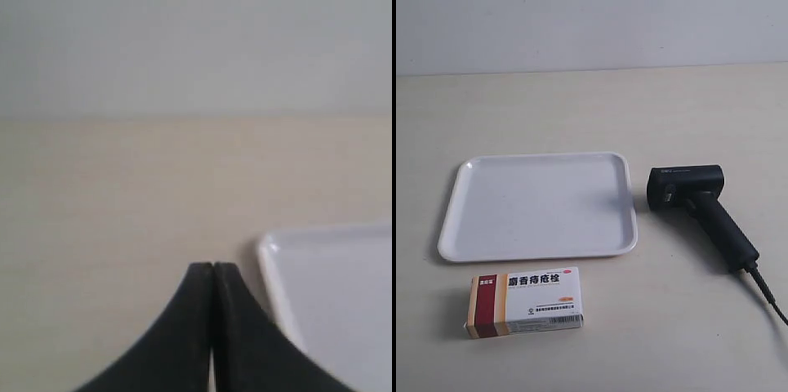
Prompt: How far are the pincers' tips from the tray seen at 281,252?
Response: 10.9 in in a straight line.

